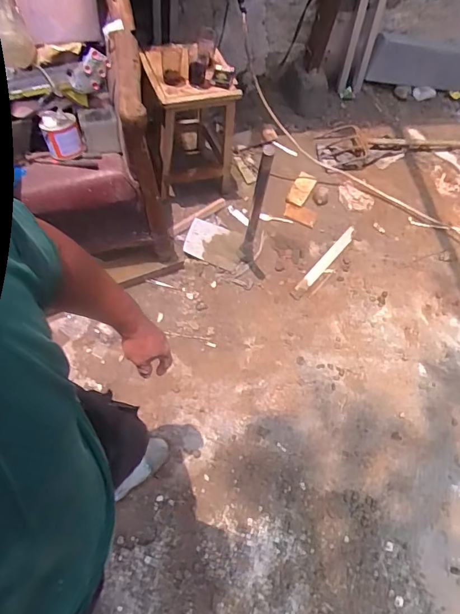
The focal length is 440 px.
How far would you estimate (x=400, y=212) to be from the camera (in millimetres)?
1905

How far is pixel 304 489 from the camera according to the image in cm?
134.2

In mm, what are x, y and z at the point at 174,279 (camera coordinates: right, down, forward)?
(-202, -101, 1614)

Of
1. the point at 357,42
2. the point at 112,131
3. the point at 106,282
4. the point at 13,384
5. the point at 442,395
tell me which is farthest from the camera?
the point at 357,42

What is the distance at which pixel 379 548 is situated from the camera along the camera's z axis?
1291 millimetres

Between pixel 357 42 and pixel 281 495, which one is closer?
pixel 281 495

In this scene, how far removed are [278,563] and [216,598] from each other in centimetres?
17.6

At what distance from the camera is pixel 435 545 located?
1336 mm

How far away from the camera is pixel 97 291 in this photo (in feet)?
1.96

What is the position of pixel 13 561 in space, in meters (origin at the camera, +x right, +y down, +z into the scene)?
(-0.140, 0.164, 0.285)

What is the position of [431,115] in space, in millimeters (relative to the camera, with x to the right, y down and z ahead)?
(989, -940, 2161)

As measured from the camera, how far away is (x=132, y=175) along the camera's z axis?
48.70 inches

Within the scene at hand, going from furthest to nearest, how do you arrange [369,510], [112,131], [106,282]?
[369,510] → [112,131] → [106,282]

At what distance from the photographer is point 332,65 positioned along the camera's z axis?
2.06 metres

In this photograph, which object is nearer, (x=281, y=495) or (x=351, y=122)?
(x=281, y=495)

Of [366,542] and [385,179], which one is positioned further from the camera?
[385,179]

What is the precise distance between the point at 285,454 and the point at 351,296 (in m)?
0.66

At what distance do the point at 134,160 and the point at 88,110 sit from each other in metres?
0.21

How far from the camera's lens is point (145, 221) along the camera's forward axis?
139.1cm

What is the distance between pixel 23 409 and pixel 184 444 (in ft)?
3.80

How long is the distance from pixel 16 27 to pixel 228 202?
91.1 cm

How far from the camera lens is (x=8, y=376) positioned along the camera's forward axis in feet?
0.88

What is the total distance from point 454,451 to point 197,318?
0.98m
